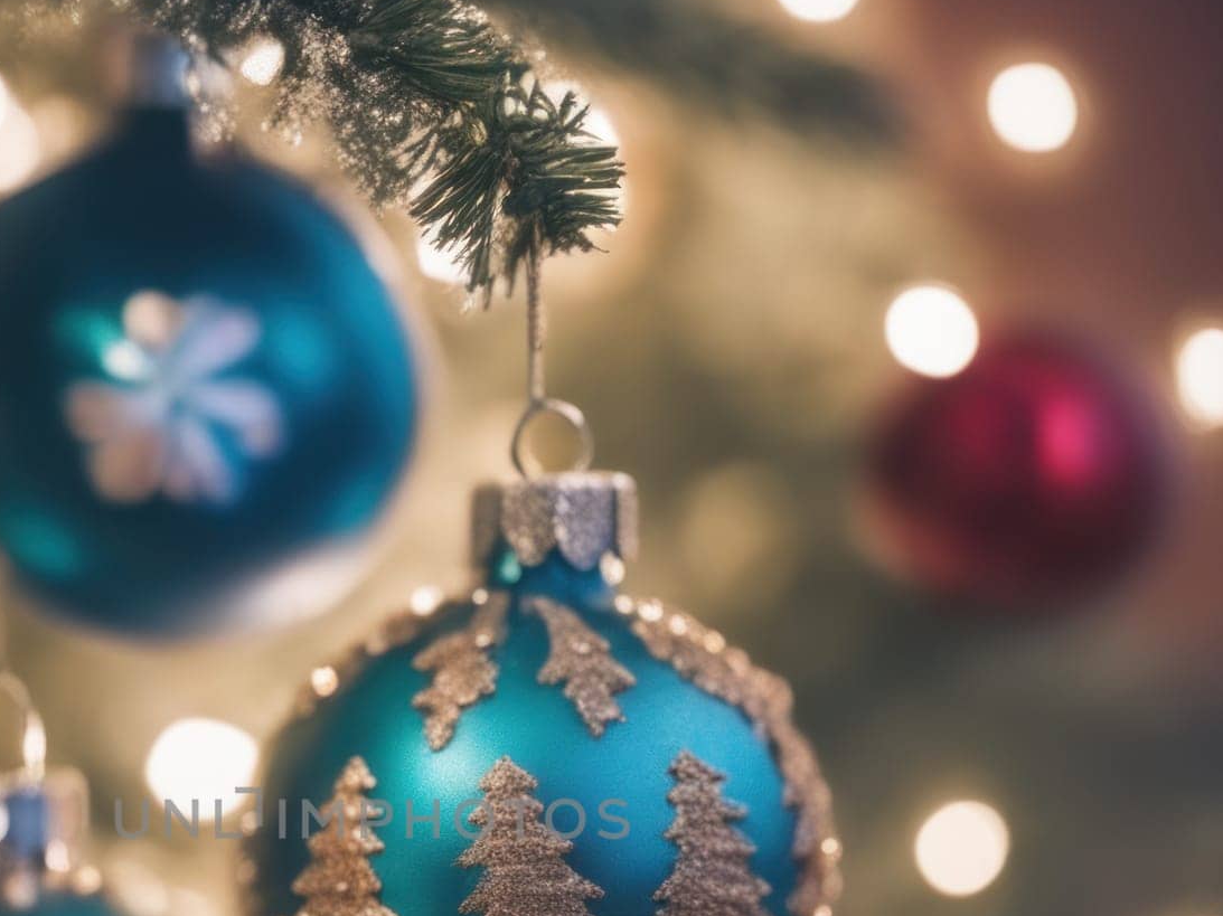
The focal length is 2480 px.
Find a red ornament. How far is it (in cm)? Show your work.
Position in the image: (1018, 478)
Opposite edges: (875, 520), (1162, 434)
Span in pixels = √((1162 - 875)² + (520 - 434)²) = 300 px
True span ≈ 5.9 cm
Depth = focal length × true span / span in pixels = 2480 × 5.9 / 300 = 48.8 cm
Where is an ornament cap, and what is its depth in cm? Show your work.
Position in the image: (558, 518)
Opposite edges: (472, 522), (639, 515)
Span in pixels = √((639 - 472)² + (522 - 515)²) = 167 px
True span ≈ 2.1 cm
Depth = focal length × true span / span in pixels = 2480 × 2.1 / 167 = 31.2 cm
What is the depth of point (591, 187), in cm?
29.5
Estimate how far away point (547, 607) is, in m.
0.315
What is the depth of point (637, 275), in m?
0.532
